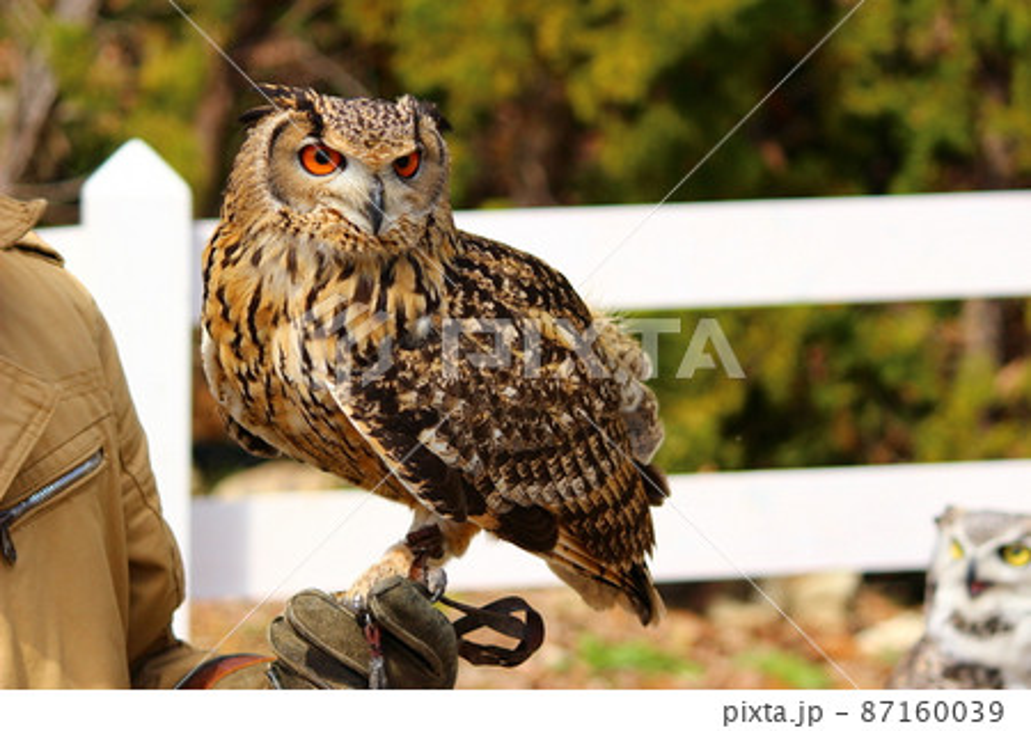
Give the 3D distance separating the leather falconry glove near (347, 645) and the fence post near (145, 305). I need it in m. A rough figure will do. 0.8 meters
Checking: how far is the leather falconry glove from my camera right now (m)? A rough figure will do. 1.8 meters
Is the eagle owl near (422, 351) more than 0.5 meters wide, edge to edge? no
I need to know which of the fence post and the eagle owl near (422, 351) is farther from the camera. the fence post
